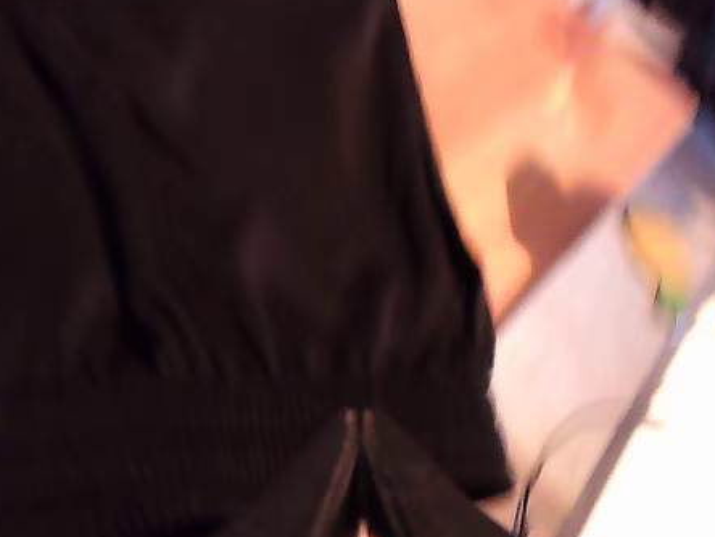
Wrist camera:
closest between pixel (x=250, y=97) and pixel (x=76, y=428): pixel (x=76, y=428)
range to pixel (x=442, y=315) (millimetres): 333
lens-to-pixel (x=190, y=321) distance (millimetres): 266
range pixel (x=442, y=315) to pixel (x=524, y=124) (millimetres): 198
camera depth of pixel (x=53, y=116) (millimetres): 282
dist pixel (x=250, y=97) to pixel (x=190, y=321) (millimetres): 129
